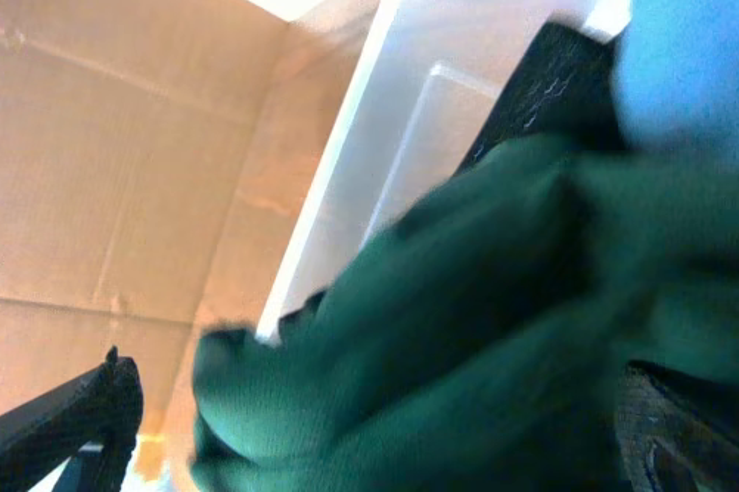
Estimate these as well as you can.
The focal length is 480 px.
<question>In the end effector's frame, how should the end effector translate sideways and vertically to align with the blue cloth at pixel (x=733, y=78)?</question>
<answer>You'd move 90mm to the right and 55mm up.</answer>
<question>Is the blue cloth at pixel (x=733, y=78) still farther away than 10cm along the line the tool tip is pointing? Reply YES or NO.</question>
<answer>NO</answer>
